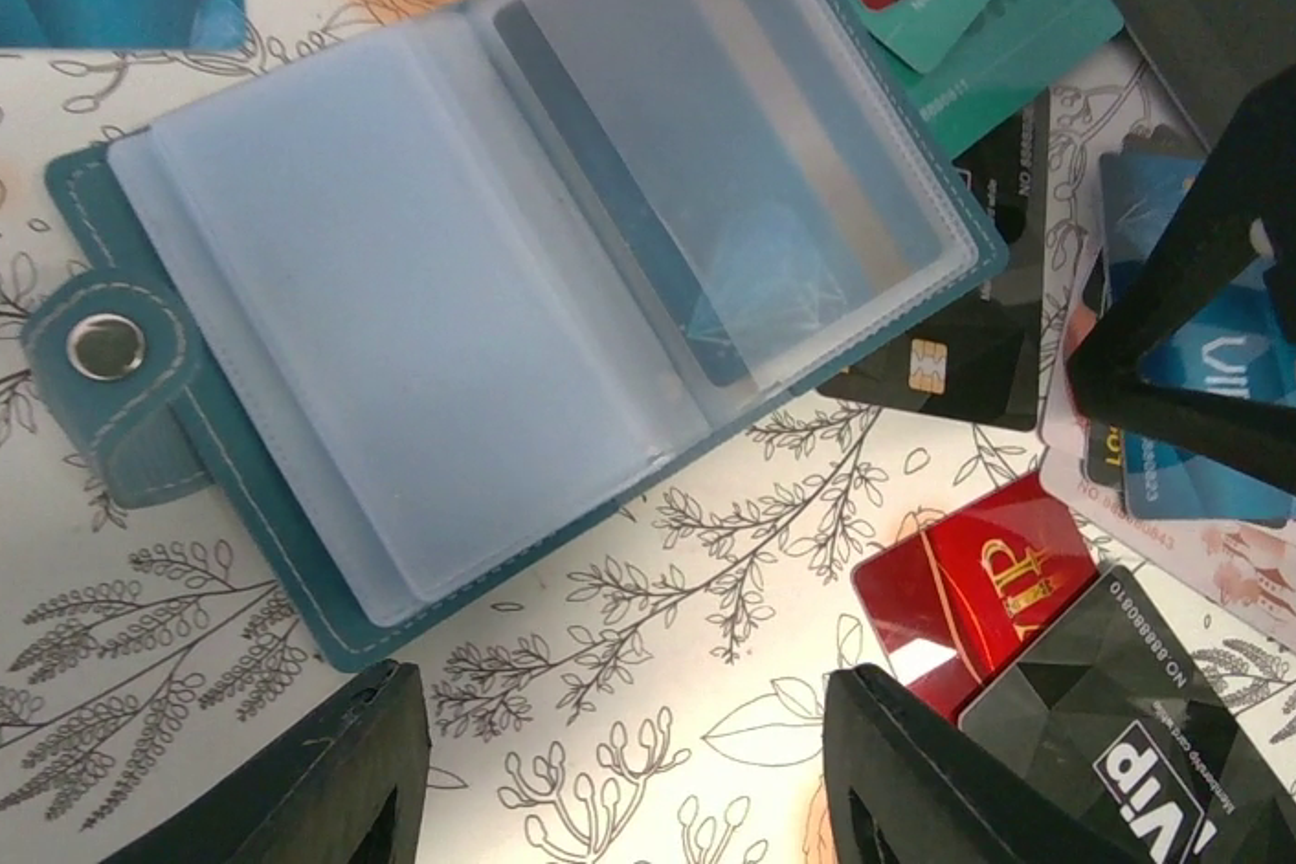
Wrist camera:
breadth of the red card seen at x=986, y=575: 32 millimeters
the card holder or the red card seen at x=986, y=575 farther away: The red card
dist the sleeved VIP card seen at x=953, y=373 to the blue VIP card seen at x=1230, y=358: 60 millimeters
